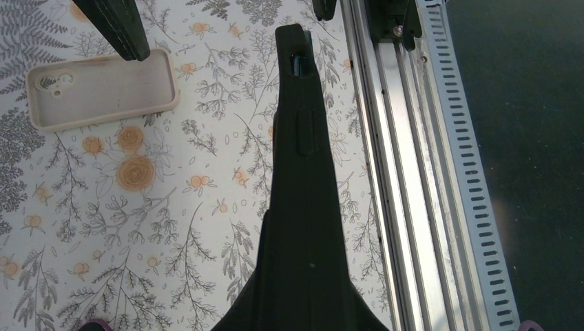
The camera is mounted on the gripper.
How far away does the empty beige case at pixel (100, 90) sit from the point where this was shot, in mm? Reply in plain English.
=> The empty beige case at pixel (100, 90) has a depth from the camera of 334 millimeters.
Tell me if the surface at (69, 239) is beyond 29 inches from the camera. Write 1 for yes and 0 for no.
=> 0
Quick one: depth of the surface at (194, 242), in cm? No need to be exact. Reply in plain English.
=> From where the picture was taken, the surface at (194, 242) is about 32 centimeters away.
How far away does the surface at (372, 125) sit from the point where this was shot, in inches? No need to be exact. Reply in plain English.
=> The surface at (372, 125) has a depth from the camera of 15 inches.
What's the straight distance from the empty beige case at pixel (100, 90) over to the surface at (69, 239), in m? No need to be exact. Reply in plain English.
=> The distance from the empty beige case at pixel (100, 90) to the surface at (69, 239) is 0.16 meters.
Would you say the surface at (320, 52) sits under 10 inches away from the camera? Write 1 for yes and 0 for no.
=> 0
